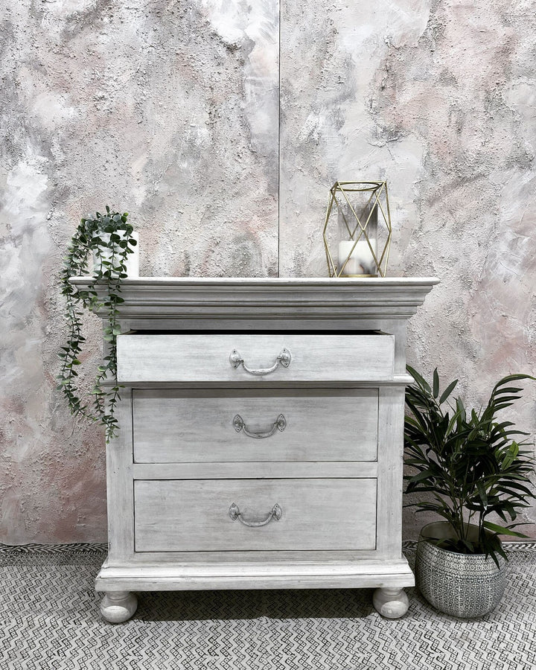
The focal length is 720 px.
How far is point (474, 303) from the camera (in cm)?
230.3
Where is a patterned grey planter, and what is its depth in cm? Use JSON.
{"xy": [457, 577], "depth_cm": 192.2}
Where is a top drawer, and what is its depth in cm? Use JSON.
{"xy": [253, 359], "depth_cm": 176.5}
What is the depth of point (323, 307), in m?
1.843
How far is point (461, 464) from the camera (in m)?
1.937
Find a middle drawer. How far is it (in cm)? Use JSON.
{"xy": [255, 424], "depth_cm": 186.6}
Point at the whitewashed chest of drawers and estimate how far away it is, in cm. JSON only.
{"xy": [258, 438], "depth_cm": 186.6}
